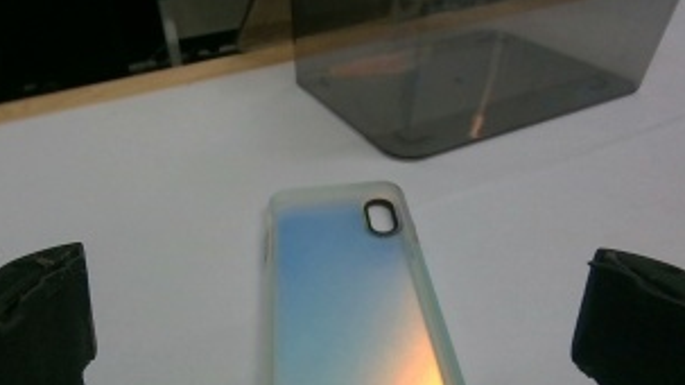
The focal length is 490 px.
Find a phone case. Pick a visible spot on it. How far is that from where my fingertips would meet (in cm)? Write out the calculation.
Where the fingertips would meet: at (329, 279), depth ≈ 11.4 cm
Phone case: at (358, 311), depth ≈ 22.1 cm
Ahead = object depth − fingertip depth = 22.1 − 11.4 = 10.7 cm
Right of the fingertips ≈ 2.2 cm
Down from the fingertips ≈ 2.1 cm
Distance = √(ahead² + right² + down²) = √(10.7² + 2.2² + 2.1²) = 11.1 cm
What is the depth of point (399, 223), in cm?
26.6
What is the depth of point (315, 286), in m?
0.233
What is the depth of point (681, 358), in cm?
6.9
